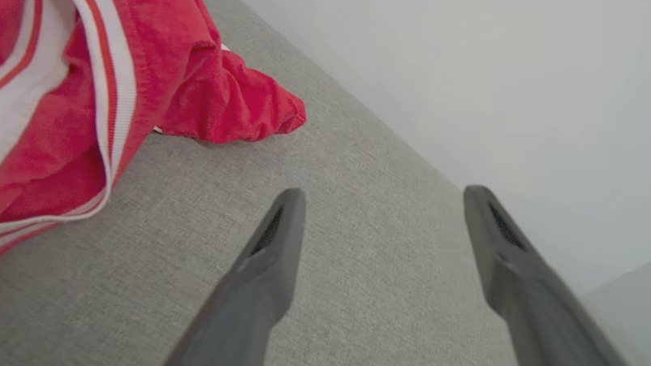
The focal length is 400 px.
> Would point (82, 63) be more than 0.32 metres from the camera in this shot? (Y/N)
N
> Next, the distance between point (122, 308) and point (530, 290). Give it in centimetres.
roughly 16.8 centimetres
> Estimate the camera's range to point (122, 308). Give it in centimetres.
roughly 18.3 centimetres
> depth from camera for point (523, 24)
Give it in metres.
roughly 0.473 metres
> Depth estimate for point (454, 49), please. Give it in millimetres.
roughly 511 millimetres
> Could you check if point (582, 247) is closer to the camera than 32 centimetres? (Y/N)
N
